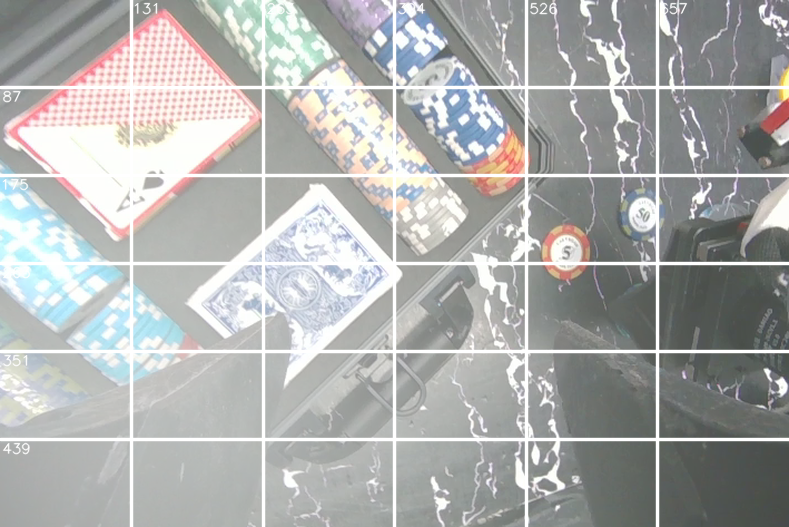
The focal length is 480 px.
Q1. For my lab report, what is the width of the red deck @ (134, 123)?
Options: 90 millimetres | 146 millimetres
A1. 90 millimetres

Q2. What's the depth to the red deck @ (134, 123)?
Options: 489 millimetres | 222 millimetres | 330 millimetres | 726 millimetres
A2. 222 millimetres

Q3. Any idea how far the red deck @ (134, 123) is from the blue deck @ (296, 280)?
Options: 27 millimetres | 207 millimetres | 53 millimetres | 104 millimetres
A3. 104 millimetres

